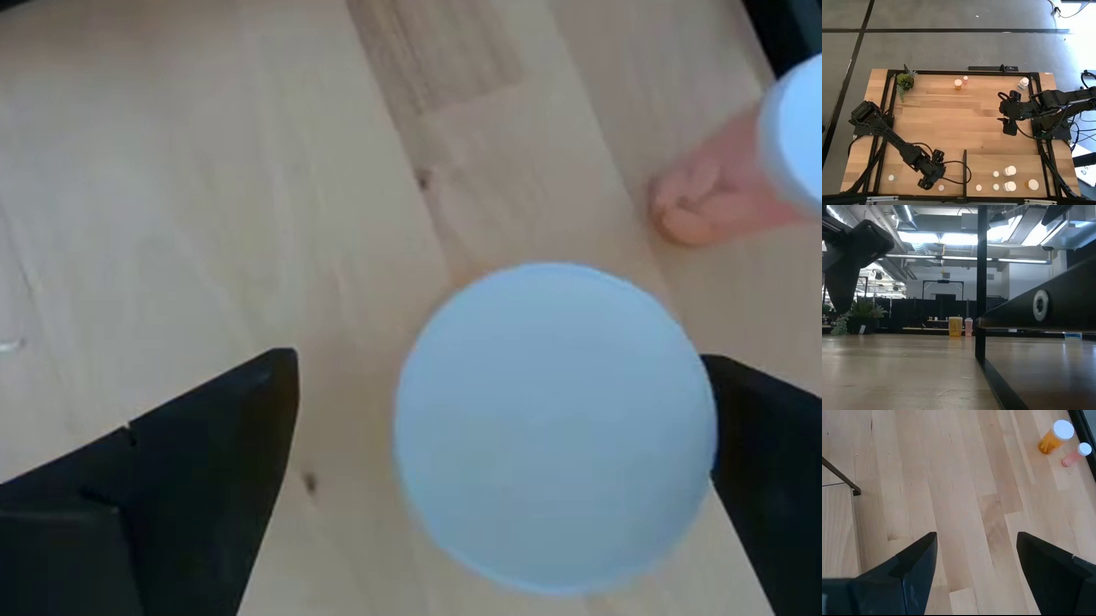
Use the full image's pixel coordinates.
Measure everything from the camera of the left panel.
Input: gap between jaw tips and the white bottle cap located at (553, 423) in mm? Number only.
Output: 24
